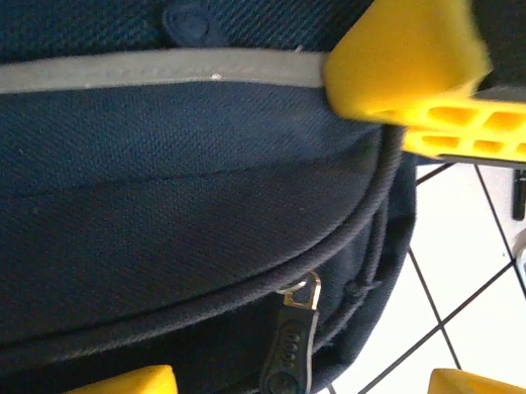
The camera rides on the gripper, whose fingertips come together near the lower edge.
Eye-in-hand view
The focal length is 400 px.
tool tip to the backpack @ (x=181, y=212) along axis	12 mm
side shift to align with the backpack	26 mm to the left
